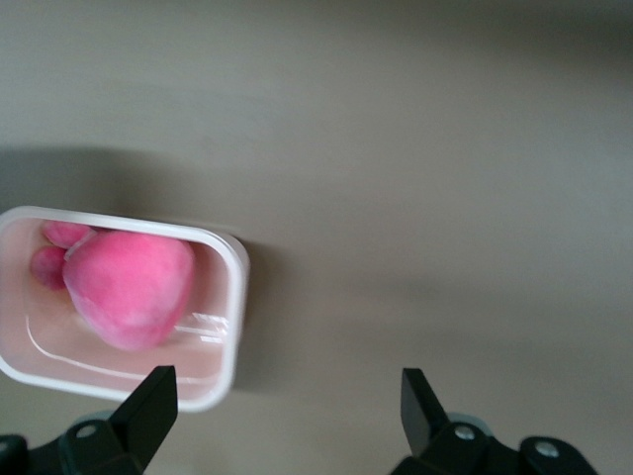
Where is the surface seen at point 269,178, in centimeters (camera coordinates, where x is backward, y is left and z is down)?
(-58.6, 7.6, -9.2)

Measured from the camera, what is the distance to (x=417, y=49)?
547 mm

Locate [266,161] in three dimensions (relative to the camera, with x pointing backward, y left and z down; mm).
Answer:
(-583, 80, -118)

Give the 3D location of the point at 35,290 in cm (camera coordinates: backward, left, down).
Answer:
(-55.4, 41.5, 7.5)

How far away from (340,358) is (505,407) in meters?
0.273

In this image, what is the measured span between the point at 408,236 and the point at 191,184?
1.132 feet

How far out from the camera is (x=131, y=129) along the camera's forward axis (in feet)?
1.940

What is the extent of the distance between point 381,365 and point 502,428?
22.1 cm

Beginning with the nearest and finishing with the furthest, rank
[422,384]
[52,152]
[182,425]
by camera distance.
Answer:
[422,384]
[52,152]
[182,425]

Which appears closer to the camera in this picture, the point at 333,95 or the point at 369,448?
the point at 333,95

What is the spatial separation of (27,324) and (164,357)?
19.8 cm

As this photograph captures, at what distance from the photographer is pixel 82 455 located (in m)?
0.097

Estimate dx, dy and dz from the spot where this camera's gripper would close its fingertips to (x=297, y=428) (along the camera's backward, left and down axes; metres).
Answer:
(-0.473, 0.026, 0.258)

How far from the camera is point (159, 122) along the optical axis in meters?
0.587

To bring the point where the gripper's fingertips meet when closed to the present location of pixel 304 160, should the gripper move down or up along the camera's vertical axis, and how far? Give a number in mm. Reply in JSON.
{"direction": "up", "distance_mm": 178}

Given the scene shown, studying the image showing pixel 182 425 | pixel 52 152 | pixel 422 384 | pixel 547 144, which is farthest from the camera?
pixel 182 425

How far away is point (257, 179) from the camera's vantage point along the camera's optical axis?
588mm

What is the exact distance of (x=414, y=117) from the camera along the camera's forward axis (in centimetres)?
55.9

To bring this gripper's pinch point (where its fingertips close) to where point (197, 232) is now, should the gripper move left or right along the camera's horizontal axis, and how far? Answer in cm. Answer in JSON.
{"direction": "left", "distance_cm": 13.5}

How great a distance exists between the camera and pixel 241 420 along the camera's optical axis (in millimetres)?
642

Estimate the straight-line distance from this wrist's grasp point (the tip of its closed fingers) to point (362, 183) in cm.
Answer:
44.4

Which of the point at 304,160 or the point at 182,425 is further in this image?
the point at 182,425

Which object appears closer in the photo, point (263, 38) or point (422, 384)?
point (422, 384)

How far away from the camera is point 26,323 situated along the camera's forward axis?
54.7cm

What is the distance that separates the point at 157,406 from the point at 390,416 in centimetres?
56.7

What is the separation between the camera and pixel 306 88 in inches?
22.26

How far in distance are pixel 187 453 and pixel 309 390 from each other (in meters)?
0.247
